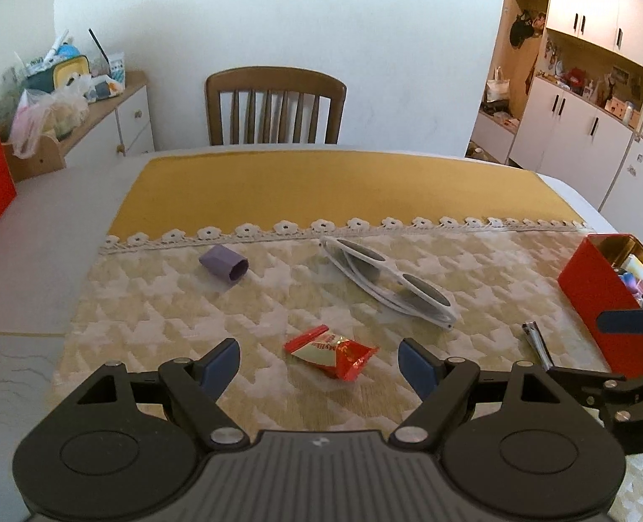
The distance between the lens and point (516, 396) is 6.5 cm.
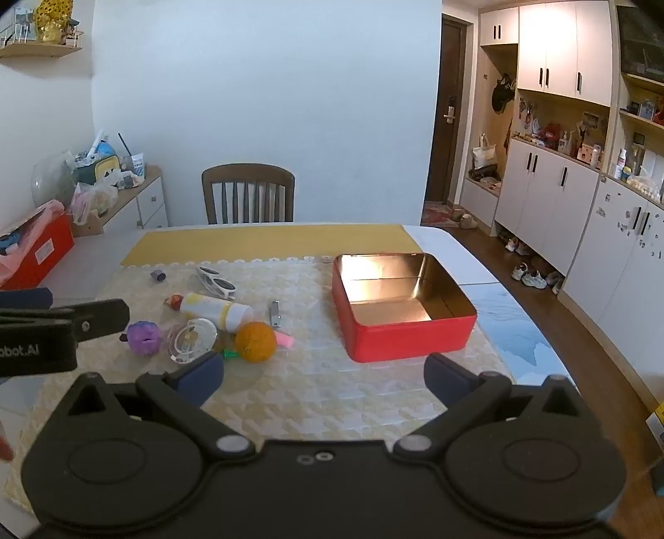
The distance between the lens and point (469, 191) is 280.7 cm.
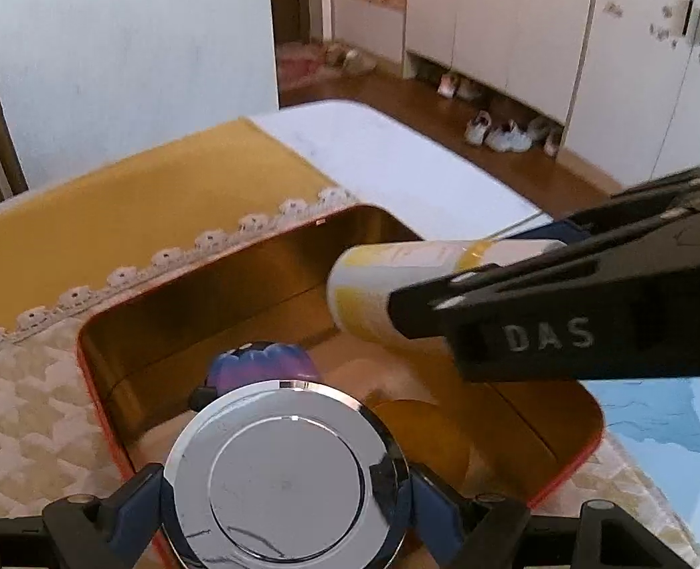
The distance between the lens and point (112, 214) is 37.0 cm.
